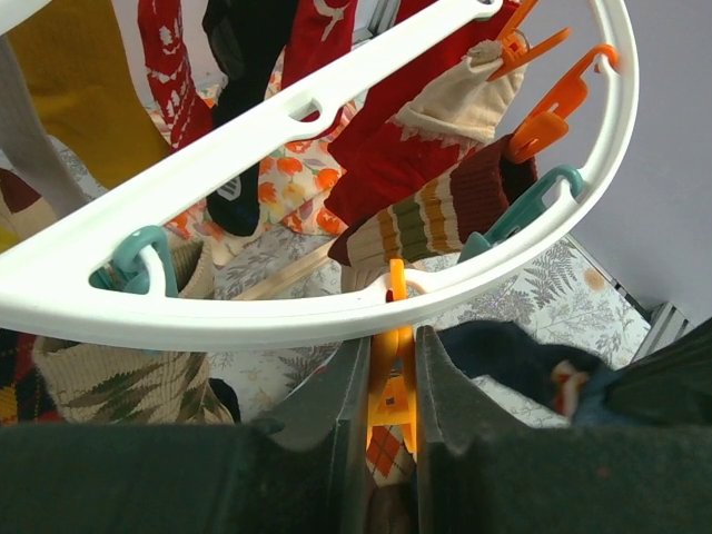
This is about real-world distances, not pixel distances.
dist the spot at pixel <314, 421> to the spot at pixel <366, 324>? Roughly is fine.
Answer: 2 inches
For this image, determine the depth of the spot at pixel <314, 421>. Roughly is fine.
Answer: 3 inches
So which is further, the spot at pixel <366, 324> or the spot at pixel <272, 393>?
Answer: the spot at pixel <272, 393>
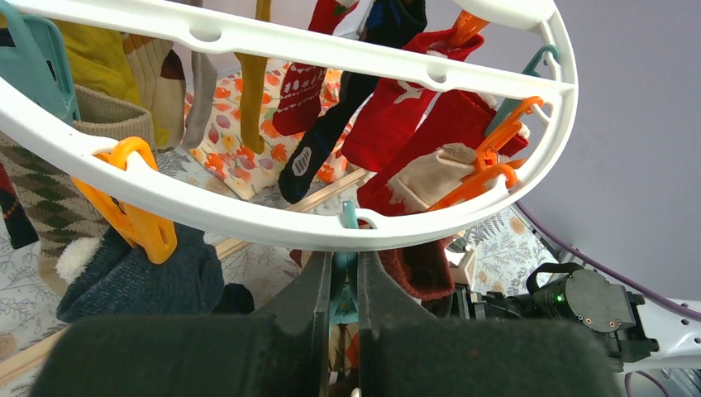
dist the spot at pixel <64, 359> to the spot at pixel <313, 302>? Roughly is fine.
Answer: 2 inches
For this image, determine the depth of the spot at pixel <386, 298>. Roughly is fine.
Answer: 3 inches
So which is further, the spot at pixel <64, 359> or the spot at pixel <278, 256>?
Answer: the spot at pixel <278, 256>
